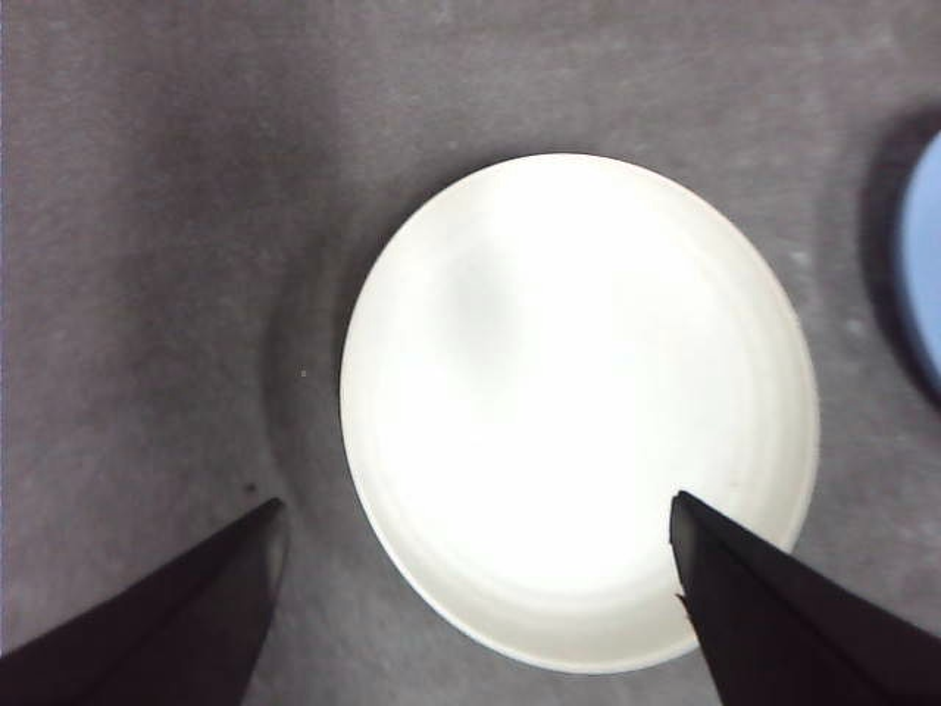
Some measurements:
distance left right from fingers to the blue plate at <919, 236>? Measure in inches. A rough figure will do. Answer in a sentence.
Taken left-right from the claw, the blue plate at <919, 236> is located 9 in right.
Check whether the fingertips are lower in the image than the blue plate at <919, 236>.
Yes.
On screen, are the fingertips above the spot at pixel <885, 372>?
No.
